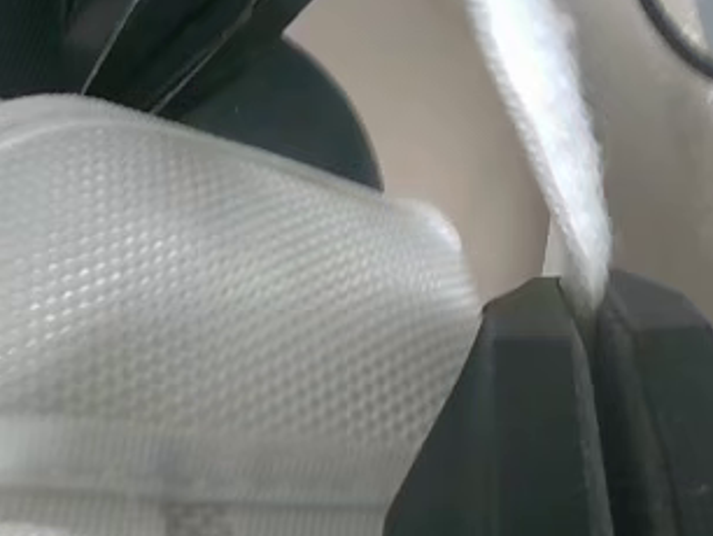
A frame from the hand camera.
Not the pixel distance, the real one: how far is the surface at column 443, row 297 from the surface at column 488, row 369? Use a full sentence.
The segment joining the surface at column 443, row 297 and the surface at column 488, row 369 has a length of 4.9 cm.
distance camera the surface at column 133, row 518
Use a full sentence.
The surface at column 133, row 518 appears at a camera distance of 8.8 cm.
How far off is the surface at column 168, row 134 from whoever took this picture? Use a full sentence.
The surface at column 168, row 134 sits 12.1 cm from the camera.
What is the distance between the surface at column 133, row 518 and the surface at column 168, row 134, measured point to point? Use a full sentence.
The straight-line distance between the surface at column 133, row 518 and the surface at column 168, row 134 is 5.1 cm.
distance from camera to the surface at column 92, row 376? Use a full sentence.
The estimated depth of the surface at column 92, row 376 from the camera is 9.6 cm.
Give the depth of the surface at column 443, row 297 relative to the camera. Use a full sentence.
The surface at column 443, row 297 lies at roughly 12.0 cm from the camera.
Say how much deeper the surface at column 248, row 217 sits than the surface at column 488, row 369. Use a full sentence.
Subtracting the depth of the surface at column 488, row 369 from that of the surface at column 248, row 217 gives 4.3 cm.
